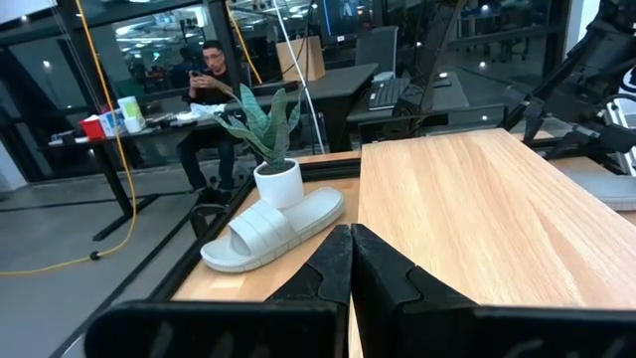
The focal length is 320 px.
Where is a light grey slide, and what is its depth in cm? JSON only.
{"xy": [270, 229], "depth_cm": 50.3}
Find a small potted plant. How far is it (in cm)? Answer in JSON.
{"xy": [268, 128], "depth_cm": 60.4}
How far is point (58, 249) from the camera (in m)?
2.627
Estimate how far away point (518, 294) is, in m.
0.187
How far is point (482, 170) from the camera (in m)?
0.343
